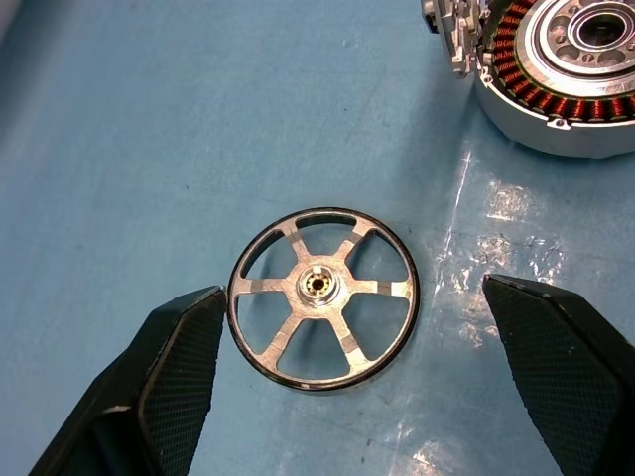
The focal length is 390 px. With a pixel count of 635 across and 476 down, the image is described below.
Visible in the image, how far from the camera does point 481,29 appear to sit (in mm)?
168

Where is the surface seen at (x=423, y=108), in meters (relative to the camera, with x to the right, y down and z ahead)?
(0.055, -0.069, 0.202)

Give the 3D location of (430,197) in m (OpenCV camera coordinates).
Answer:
(0.054, -0.021, 0.189)

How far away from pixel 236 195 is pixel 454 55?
0.464 ft

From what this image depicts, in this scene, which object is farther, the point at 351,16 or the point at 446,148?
the point at 351,16

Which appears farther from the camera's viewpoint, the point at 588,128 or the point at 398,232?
the point at 398,232

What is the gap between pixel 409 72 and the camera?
21.1 cm

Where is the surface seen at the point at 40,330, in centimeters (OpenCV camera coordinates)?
(-19.7, 6.4, 27.4)

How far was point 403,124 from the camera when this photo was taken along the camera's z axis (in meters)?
0.204

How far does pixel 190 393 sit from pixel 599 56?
0.597 ft

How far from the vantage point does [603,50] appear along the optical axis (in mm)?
148

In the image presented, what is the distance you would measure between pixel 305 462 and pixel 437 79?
0.201 metres

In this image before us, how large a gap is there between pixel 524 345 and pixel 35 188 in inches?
14.32

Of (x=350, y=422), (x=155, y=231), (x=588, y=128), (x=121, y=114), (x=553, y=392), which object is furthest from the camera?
(x=121, y=114)

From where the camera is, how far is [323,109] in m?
0.226

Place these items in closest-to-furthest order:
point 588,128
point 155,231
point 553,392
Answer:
point 553,392 < point 588,128 < point 155,231

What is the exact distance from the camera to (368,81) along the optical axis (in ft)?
0.721

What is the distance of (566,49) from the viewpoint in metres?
0.153

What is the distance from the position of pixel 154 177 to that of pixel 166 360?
22.8 centimetres

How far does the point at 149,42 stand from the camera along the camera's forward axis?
30.7cm

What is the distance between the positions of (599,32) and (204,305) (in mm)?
179

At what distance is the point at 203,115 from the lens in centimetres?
26.5

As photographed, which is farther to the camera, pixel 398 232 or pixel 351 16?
pixel 351 16
